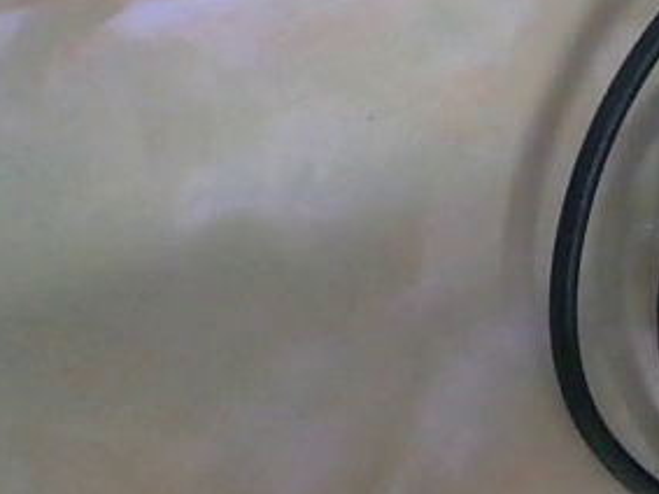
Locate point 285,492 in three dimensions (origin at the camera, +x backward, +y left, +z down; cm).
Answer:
(-10.7, 0.5, 2.8)

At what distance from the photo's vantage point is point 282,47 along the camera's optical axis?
10.6cm

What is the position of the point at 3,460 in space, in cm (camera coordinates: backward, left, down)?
(-10.6, 3.5, 2.3)

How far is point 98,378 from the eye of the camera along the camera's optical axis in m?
0.106

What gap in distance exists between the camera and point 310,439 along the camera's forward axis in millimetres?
107

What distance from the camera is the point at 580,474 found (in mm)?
108

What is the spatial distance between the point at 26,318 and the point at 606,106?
0.070 metres

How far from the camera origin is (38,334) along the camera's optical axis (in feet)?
0.348

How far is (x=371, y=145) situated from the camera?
107 mm

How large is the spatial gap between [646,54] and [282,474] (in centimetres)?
6.5

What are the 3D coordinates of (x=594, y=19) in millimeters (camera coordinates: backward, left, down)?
(-107, -32, -28)

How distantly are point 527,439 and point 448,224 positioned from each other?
0.090ft

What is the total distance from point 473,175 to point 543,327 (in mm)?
20

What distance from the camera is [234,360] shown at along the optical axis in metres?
0.107

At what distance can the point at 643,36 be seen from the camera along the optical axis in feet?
0.348

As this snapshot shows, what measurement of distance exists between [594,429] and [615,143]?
3.5cm

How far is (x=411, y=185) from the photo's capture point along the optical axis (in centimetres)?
10.7

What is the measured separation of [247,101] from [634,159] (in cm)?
4.6
